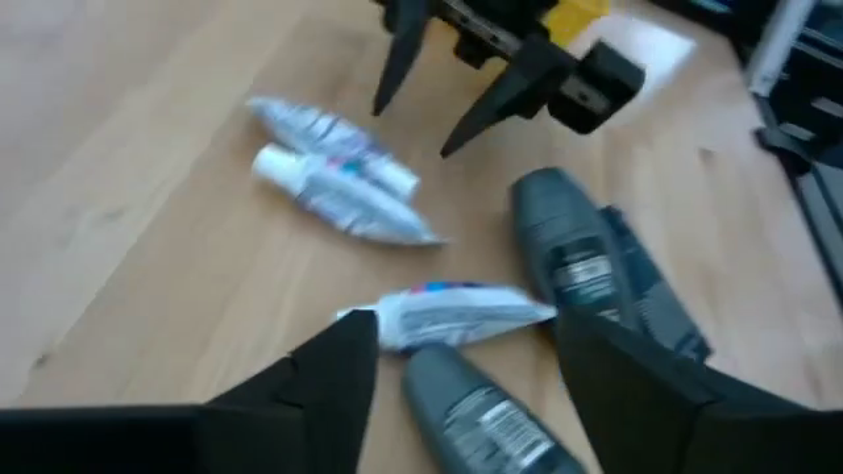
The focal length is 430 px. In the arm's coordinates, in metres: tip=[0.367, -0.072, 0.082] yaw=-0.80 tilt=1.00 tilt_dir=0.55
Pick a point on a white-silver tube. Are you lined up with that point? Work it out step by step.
White-silver tube: at (453, 314)
Spot straight below the gripper: (384, 401)
Error right in the picture ≈ 0.022 m
Error up in the picture ≈ 0.031 m
Picture right, in the arm's axes = (cos(yaw), sin(yaw)) = (cos(-0.80), sin(-0.80)) = (0.697, -0.717)
Picture up, in the arm's axes = (-sin(yaw), cos(yaw)) = (0.717, 0.697)
Move = error right × picture right + error up × picture up = 0.022 × (0.697, -0.717) + 0.031 × (0.717, 0.697) = (0.038, 0.006) m
New position = tip + move = (0.367, -0.072) + (0.038, 0.006) = (0.405, -0.066) m
Length of the move = √(0.038² + 0.006²) = 0.038 m
Lined up (within 0.02 m)? 0.038 ≥ 0.02, so no
